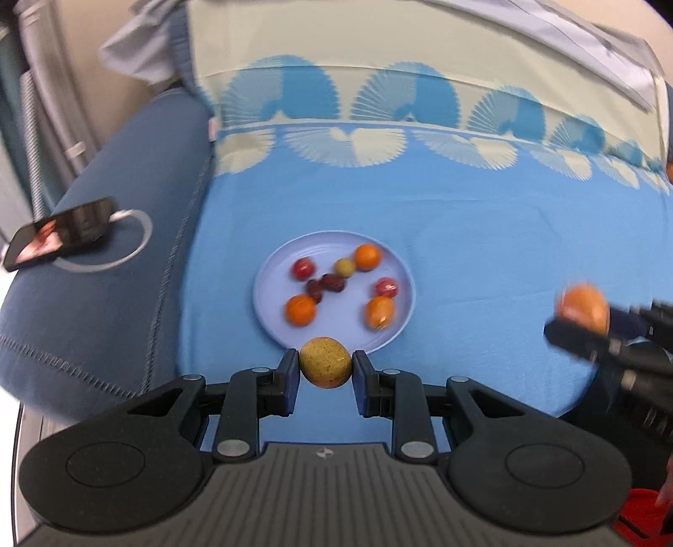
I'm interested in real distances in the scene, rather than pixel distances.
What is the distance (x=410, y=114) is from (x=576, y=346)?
2.227 ft

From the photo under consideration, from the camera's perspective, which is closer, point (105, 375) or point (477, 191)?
point (105, 375)

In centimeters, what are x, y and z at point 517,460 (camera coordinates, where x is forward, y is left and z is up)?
(4.9, -4.0, -3.8)

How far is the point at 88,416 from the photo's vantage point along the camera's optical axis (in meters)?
0.196

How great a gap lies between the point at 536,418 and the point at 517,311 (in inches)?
15.15

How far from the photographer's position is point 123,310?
273 mm

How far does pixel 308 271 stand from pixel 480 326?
0.785ft

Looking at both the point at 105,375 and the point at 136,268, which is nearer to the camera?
the point at 105,375

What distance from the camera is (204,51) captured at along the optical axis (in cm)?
50.6

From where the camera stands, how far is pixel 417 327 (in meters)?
0.375

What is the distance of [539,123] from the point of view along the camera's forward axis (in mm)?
649

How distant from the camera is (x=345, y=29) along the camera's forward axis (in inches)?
19.98

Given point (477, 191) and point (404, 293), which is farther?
point (477, 191)

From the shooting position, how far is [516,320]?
37.4cm

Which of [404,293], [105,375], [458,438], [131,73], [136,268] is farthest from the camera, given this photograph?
[131,73]

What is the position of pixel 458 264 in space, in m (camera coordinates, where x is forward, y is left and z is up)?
(0.439, -0.196, 0.025)

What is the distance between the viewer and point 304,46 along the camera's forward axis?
1.734ft

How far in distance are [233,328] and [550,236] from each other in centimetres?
55.8

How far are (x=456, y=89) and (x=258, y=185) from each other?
52.4 centimetres

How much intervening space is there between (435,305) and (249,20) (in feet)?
2.179

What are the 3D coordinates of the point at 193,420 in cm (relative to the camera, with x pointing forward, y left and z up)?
(7.5, 3.7, -3.9)

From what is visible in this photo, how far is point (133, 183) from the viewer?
0.354 meters

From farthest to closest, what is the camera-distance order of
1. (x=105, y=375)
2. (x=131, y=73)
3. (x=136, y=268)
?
(x=131, y=73), (x=136, y=268), (x=105, y=375)
